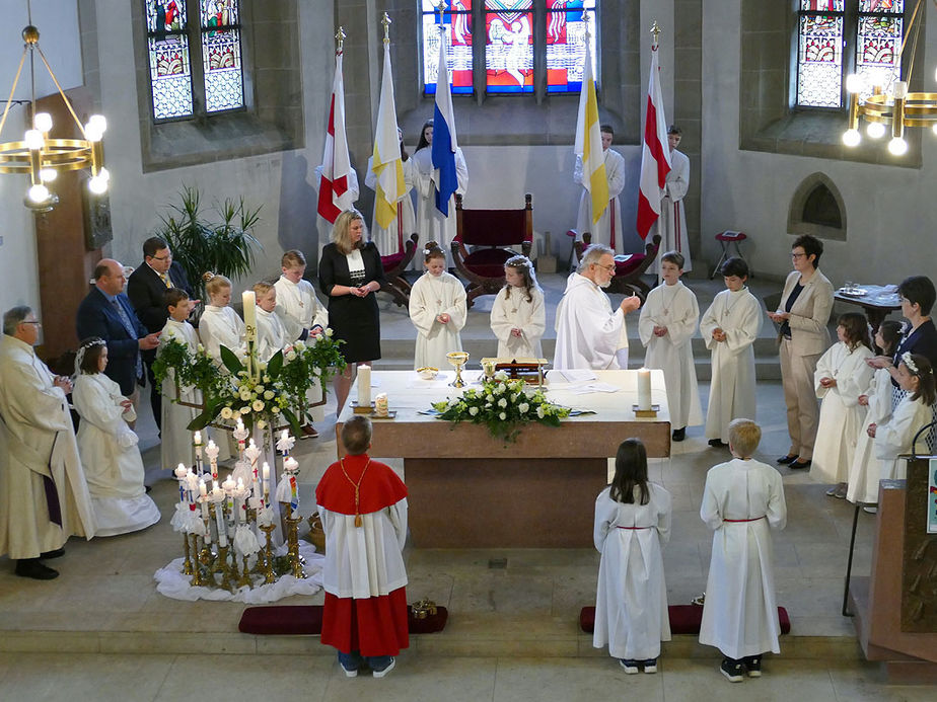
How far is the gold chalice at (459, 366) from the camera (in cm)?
843.8
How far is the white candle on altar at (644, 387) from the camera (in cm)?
781.1
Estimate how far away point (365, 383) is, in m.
8.125
